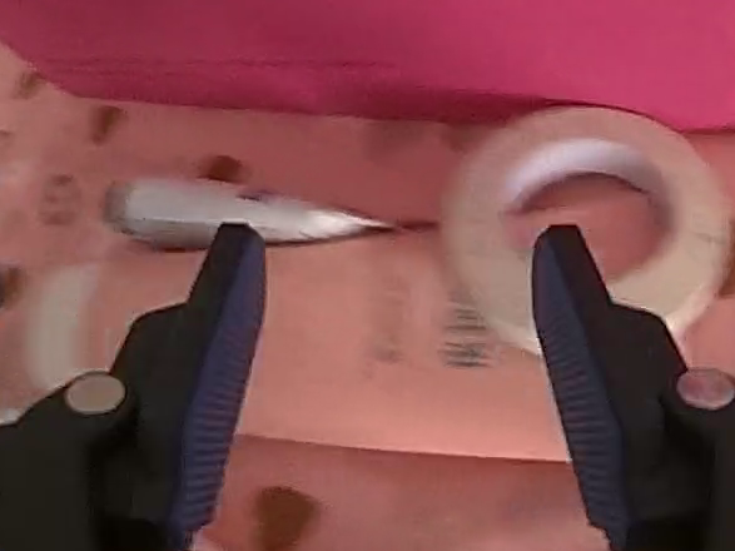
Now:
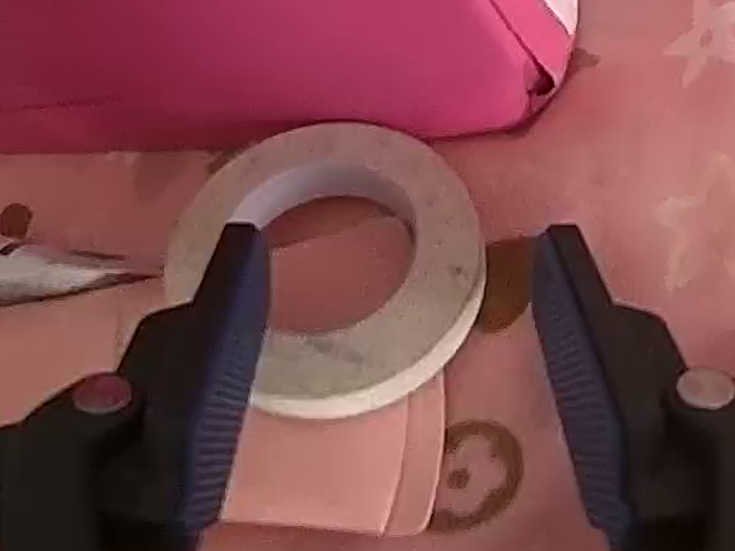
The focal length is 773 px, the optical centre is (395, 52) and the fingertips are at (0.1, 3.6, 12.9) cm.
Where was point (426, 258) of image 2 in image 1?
[683, 229]
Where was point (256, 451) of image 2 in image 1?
[499, 394]
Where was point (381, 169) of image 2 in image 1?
[643, 152]
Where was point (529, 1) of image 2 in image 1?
out of view
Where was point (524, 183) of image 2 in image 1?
out of view
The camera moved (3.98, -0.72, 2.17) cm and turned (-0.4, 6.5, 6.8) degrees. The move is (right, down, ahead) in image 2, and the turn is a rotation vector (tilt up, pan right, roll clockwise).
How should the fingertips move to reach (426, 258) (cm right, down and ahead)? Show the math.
In image 1: (683, 229)
Lens distortion: too large to triangulate
Depth by eye ≈ 13.1 cm
Right of the camera = (x − centre x) × depth / focal length = (426 − 395) × 13.1 / 773 = 0.5 cm
Down from the camera = (y − centre y) × depth / focal length = (258 − 52) × 13.1 / 773 = 3.5 cm
Offset = (right, down, depth) − fingertips = (0.5, 3.5, 13.1) − (0.1, 3.6, 12.9) = (0.4, -0.1, 0.2) cm
Between the fingers? yes
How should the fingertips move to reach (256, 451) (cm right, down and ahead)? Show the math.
In image 1: (499, 394)
Lens distortion: too large to triangulate
Depth by eye ≈ 12.1 cm
Right of the camera ≈ -2.4 cm
Down from the camera ≈ 7.0 cm
Offset = (right, down, depth) − fingertips = (-2.4, 7.0, 12.1) − (0.1, 3.6, 12.9) = (-2.5, 3.4, -0.8) cm
Between the fingers? no
